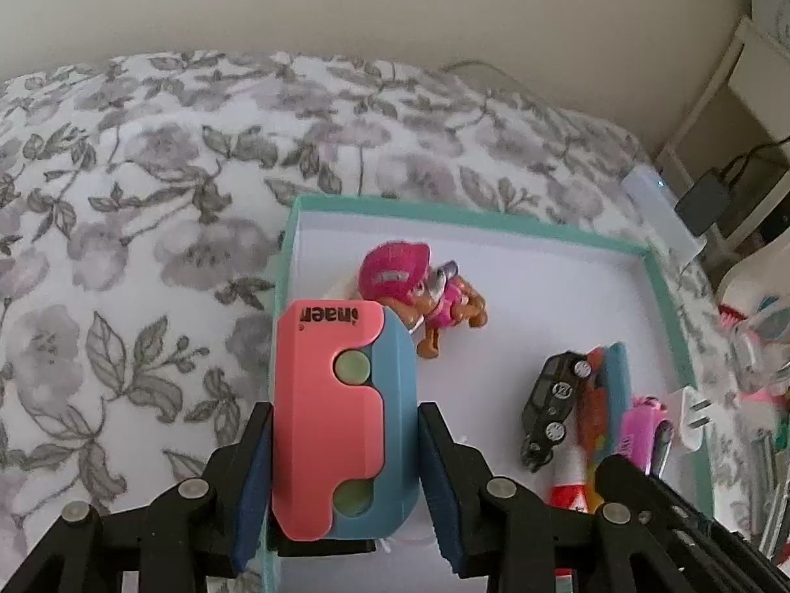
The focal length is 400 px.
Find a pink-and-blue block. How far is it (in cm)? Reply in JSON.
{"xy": [343, 418], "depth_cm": 10.8}
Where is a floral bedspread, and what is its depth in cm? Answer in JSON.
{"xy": [17, 254], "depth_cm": 23.1}
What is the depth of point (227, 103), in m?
0.325
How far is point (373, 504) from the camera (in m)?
0.101
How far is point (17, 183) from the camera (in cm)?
26.4
